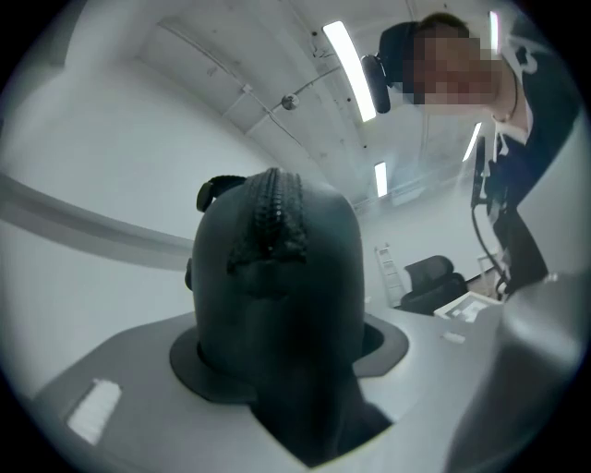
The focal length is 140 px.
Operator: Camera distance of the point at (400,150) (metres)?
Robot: 2.28 metres.
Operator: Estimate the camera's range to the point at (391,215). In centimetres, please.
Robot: 395 centimetres.
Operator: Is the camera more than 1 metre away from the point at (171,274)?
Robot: No.
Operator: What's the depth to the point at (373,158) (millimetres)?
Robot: 2498 millimetres.
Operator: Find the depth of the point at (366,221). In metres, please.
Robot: 4.51 metres.
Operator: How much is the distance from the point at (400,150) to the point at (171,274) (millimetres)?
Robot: 4000 millimetres.
